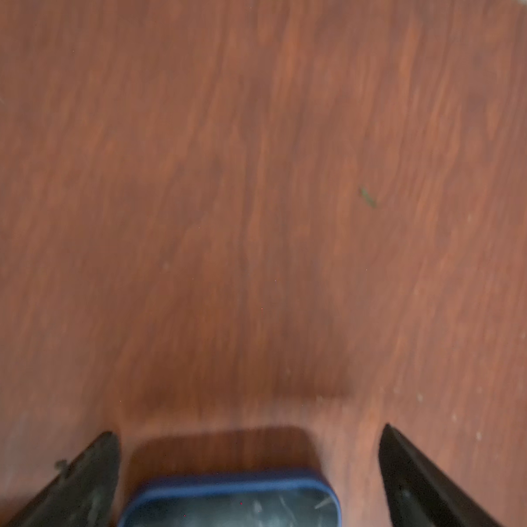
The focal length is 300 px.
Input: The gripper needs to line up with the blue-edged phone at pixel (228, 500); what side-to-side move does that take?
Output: About 0.8 centimeters to the left.
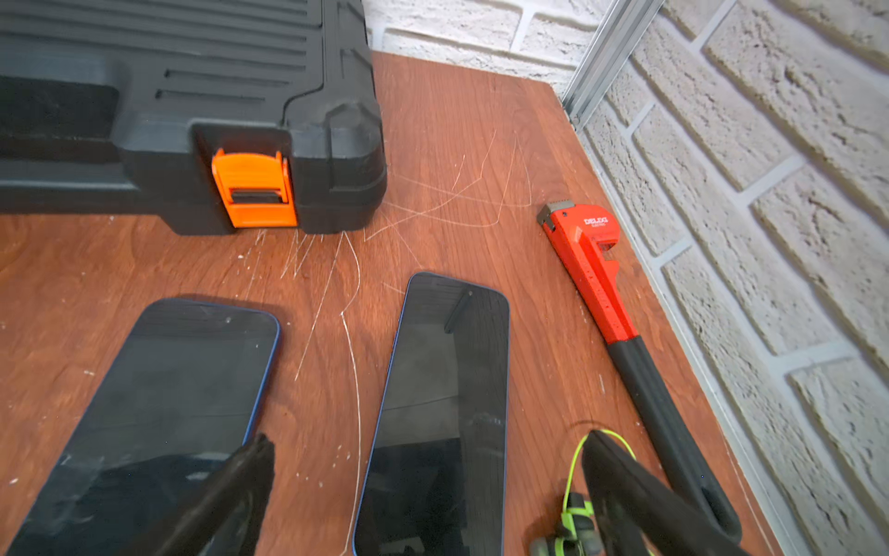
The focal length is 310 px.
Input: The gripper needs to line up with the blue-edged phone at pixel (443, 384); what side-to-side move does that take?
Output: About 0.7 centimeters to the right.
